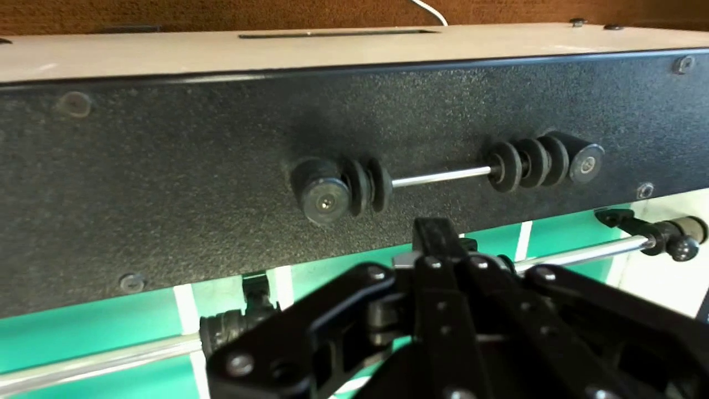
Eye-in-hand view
Checking: how far is the spot at (106, 291) from my camera right now? -> Its depth is about 21.0 cm.
nearer the camera? the short metal rod at pixel (440, 177) or the player rod at pixel (587, 251) -> The short metal rod is in front.
What distance is the spot at (135, 112) from the camera at? -> That's 18.0 cm.
How far is it from the short metal rod at pixel (440, 177) over to the spot at (414, 138)? -> roughly 2.7 cm
How far is the spot at (414, 138) from where the picture was taken? -> 23.7 cm or so.
